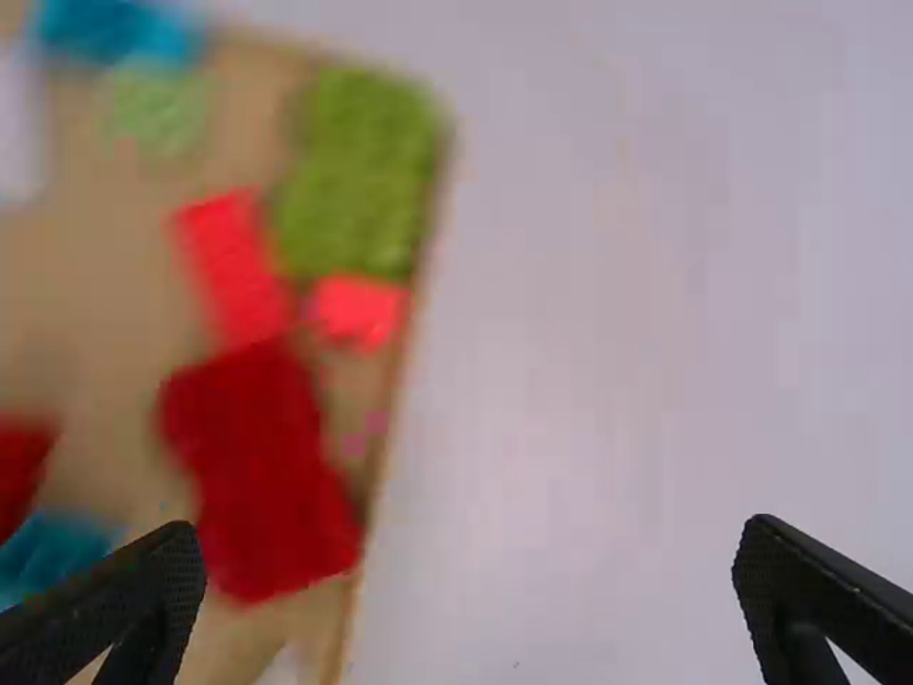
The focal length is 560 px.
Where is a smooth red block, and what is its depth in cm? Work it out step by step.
Location: (238, 417)
Edge pixels: (219, 355), (297, 590)
Apparent size = sqrt((297 - 219)^2 + (590 - 355)^2) = 248 px
True size: about 9.8 cm
Distance = focal length * true size / apparent size = 560 * 9.8 / 248 = 22.1 cm
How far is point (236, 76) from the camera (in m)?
0.263
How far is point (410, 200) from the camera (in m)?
0.258
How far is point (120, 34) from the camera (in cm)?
25.3
